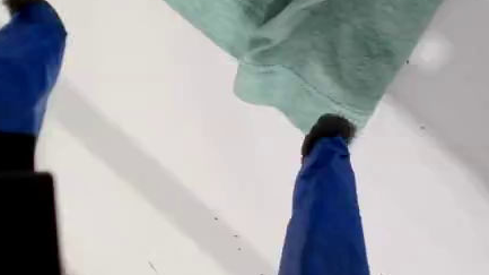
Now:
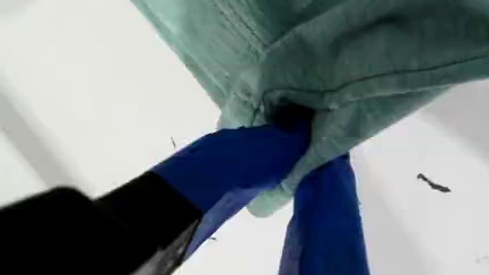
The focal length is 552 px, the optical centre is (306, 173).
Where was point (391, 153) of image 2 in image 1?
[231, 214]
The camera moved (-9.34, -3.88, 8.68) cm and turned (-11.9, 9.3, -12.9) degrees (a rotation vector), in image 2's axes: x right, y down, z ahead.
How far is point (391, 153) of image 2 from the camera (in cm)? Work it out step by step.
In image 1: (231, 214)
Lens distortion: small
Without the rotation = (231, 214) rotated by (11.9, -9.3, 12.9) degrees = (142, 70)
Disparity in x = 142 - 391 = -249 px
Pixels from centre = 142 - 306 = -164 px
Depth = (focal length · move right - pixels from centre · move ahead) / disparity = (552 · (-9.34) - (-164) · 8.68) / (-249) = (-5155.68 - (-1423.52)) / (-249) = -3732.16 / (-249) = 15.0 cm
